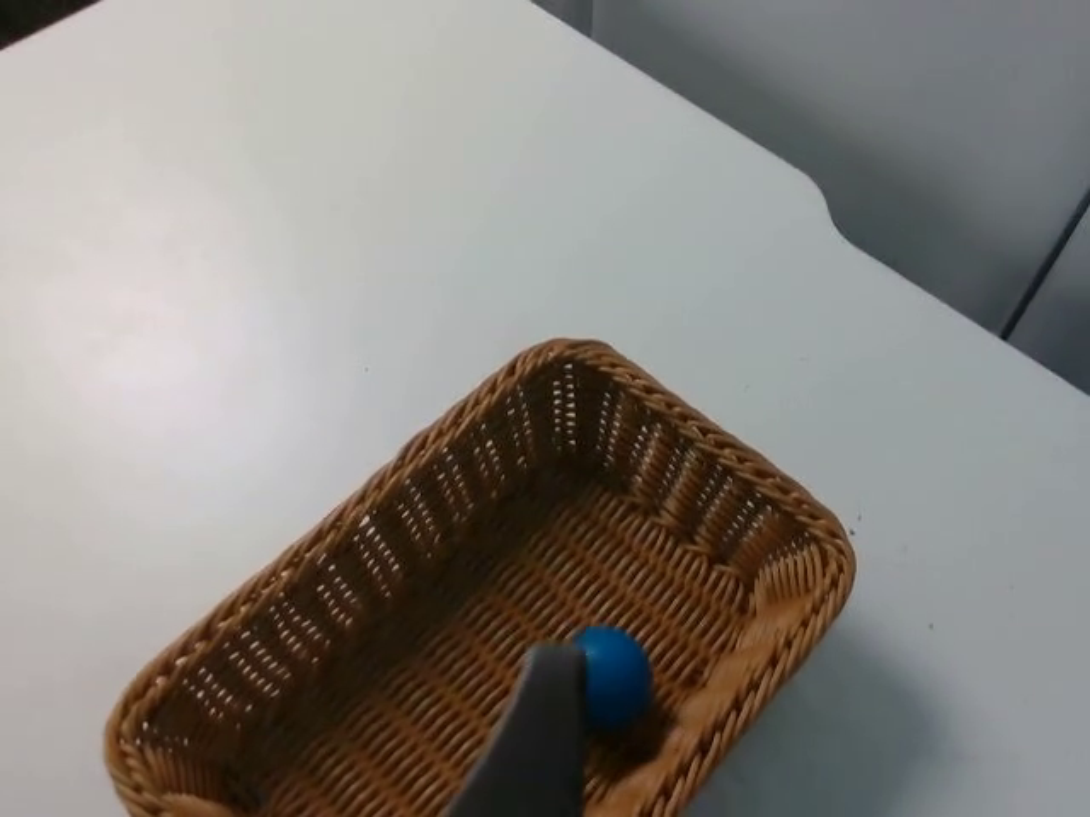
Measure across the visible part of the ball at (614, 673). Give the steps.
Actual size ≈ 4.4 cm
Edges: (607, 627), (624, 727)
Apparent size = sqrt((624 - 607)^2 + (727 - 627)^2) = 101 px
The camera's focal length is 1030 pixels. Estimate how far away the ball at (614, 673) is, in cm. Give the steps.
Distance from the camera = focal length * actual size / apparent size = 1030 * 4.4 / 101 = 44.9 cm
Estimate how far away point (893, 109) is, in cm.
65.4
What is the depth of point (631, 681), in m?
0.45
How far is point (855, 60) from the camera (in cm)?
65.4
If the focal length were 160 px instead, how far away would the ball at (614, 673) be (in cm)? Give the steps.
Distance from the camera = focal length * actual size / apparent size = 160 * 4.4 / 101 = 7.0 cm
